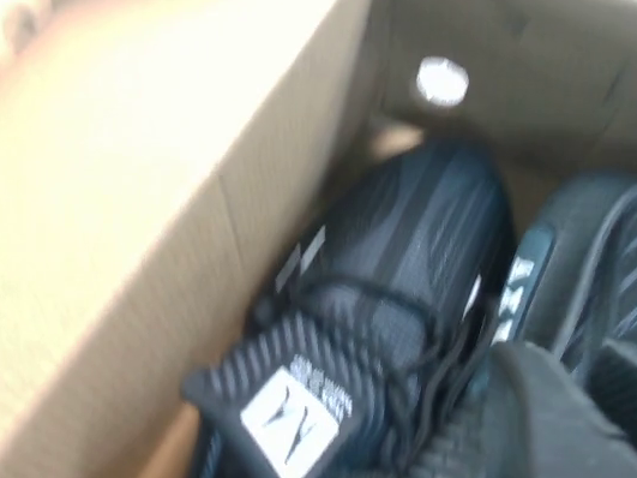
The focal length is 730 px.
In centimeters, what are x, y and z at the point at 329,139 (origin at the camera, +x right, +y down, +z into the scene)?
(0.5, -4.5, 32.8)

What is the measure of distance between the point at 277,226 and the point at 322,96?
0.196 feet

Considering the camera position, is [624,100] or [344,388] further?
[624,100]

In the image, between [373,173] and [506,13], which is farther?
[373,173]

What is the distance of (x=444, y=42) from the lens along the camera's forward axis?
306 mm

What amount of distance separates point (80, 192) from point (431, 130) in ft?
0.612

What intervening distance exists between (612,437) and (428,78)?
0.884ft

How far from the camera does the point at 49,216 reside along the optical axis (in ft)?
0.756

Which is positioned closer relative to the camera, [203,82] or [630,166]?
[203,82]

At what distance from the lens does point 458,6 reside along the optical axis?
0.284 m

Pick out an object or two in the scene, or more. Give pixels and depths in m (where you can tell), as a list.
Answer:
- twin (620, 257)
- shoe (392, 293): 0.269 m

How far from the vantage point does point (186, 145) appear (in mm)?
233

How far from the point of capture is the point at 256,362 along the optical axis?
225mm

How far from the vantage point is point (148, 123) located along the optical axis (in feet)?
0.802

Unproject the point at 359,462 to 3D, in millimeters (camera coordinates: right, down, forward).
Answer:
(12, 68, 221)

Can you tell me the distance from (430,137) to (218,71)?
0.473 ft

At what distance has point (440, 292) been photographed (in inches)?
10.88

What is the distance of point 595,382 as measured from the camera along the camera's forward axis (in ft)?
0.339
